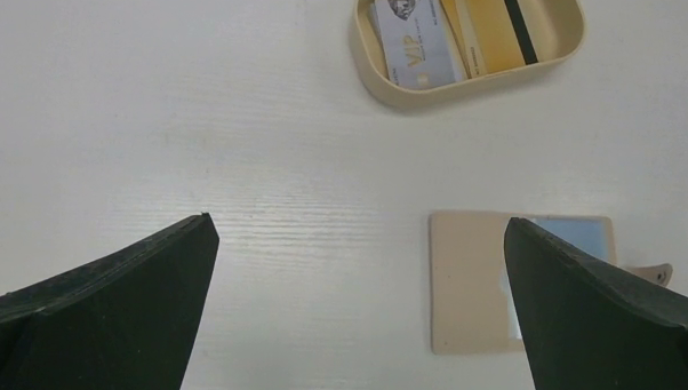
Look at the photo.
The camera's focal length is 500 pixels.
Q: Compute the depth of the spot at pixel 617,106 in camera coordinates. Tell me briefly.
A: Looks like 42.2 cm.
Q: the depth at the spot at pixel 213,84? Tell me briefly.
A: About 37.8 cm from the camera.
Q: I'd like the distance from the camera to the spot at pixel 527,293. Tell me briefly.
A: About 12.5 cm.
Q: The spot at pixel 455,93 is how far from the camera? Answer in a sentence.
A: I'd estimate 38.0 cm.
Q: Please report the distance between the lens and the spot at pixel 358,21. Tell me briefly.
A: About 39.0 cm.
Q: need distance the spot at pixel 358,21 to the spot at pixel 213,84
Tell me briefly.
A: 12.3 cm
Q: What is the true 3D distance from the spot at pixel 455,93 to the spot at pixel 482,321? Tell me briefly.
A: Somewhere around 17.7 cm.
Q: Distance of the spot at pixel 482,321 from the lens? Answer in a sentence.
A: The depth is 37.4 cm.
